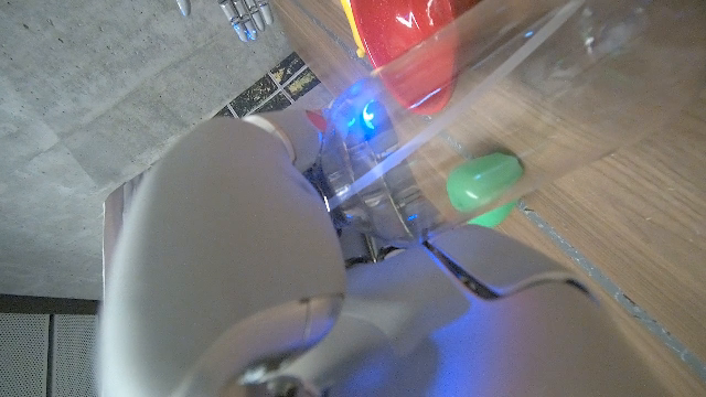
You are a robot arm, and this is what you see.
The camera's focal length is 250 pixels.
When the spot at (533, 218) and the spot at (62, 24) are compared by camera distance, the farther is the spot at (62, 24).
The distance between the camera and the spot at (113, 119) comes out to 32.6 inches.
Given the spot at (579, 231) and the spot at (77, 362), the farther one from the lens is the spot at (77, 362).
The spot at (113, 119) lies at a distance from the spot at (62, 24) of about 10.1 inches.
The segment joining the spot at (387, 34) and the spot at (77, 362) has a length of 67.4 inches.
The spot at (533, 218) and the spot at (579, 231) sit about 2.0 inches from each other.
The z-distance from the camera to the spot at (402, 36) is 11.2 inches.
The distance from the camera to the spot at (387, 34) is 11.4 inches.
